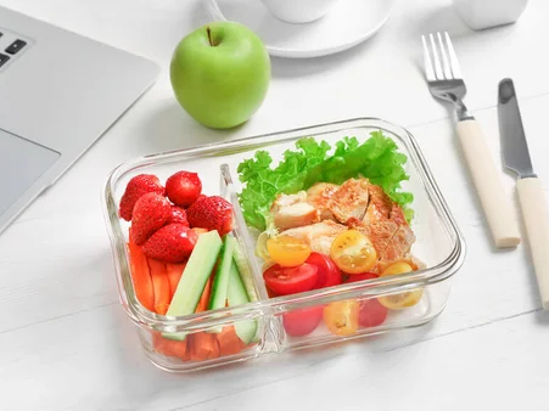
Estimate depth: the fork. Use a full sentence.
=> The distance from the camera to the fork comes out to 95.4 cm.
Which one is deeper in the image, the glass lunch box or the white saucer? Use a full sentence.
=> From the camera's viewpoint, the farther of the white saucer and the glass lunch box is the white saucer.
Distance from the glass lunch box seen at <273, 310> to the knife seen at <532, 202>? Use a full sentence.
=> distance from the knife seen at <532, 202> to the glass lunch box seen at <273, 310> is roughly 20.5 cm
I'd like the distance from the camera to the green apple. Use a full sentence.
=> The image puts the green apple at a depth of 94.5 cm.
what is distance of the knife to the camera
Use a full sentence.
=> The distance from the camera to the knife is 90.7 cm.
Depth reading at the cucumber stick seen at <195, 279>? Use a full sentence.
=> From the viewpoint of this photo, the cucumber stick seen at <195, 279> is 82.4 cm away.
